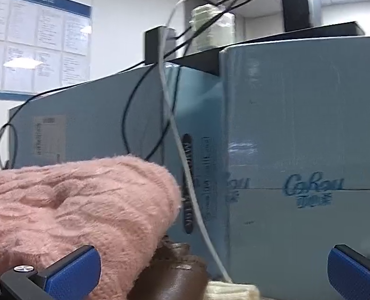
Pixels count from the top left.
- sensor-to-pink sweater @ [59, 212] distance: 22 centimetres
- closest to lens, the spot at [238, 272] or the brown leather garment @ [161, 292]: The brown leather garment @ [161, 292]
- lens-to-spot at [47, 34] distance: 216 centimetres
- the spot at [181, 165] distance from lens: 35 centimetres
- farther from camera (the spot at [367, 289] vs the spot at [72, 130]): The spot at [72, 130]
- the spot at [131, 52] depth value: 284 centimetres
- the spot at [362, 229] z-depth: 27 centimetres
